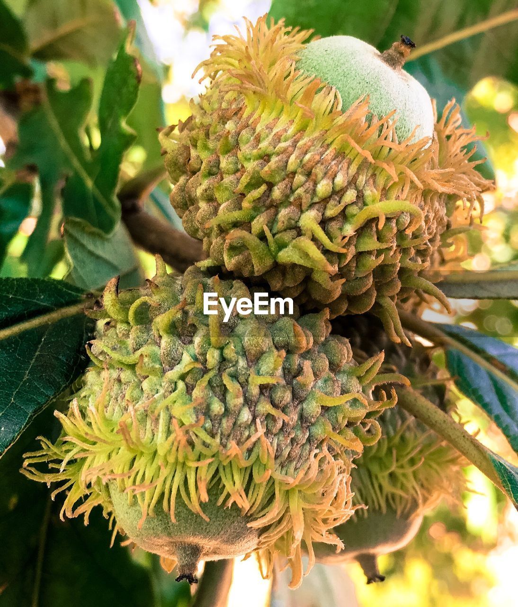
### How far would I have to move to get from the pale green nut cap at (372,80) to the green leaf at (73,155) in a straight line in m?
0.077 m

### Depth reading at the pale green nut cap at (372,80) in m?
0.114 m

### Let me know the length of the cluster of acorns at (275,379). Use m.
0.068 m

